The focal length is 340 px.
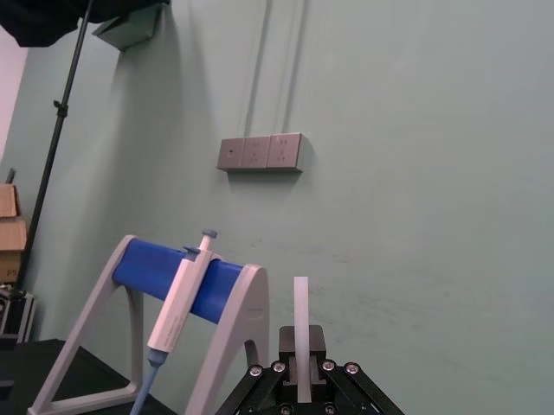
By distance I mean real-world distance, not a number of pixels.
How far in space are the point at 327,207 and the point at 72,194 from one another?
1.270 m

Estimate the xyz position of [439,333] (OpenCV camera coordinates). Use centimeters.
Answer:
(28.3, 21.5, 60.4)

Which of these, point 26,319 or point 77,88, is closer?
point 26,319

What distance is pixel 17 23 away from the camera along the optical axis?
1.090 metres

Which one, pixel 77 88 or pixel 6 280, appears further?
pixel 77 88

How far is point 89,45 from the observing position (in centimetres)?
168.2

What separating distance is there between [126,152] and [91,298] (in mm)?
923

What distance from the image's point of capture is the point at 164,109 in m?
1.210

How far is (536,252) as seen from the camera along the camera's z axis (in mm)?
546

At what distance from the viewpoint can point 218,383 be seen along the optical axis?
1.096 ft

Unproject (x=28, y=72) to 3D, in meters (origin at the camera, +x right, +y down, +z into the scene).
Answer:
(-1.608, -0.902, 2.159)

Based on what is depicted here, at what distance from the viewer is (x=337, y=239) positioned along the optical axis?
74.8cm

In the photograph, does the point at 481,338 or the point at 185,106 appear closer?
the point at 481,338

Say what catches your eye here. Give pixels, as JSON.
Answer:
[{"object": "stirring rod", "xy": [301, 303]}]

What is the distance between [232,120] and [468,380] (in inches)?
32.99

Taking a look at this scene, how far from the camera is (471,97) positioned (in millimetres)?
642

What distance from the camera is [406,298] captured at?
64.6 centimetres

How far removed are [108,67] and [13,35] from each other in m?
0.419
